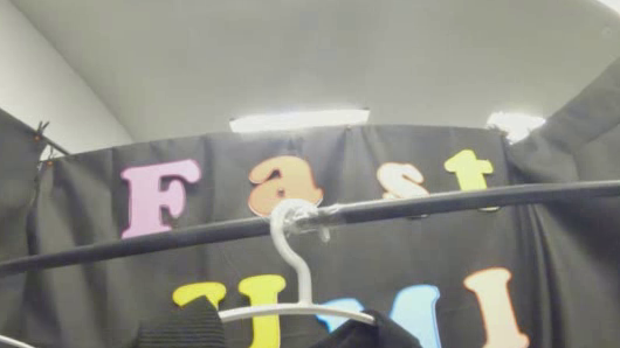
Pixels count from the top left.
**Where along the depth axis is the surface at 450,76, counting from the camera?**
292.1 cm

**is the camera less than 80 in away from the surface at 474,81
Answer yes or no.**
no

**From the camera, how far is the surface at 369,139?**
132.1 cm

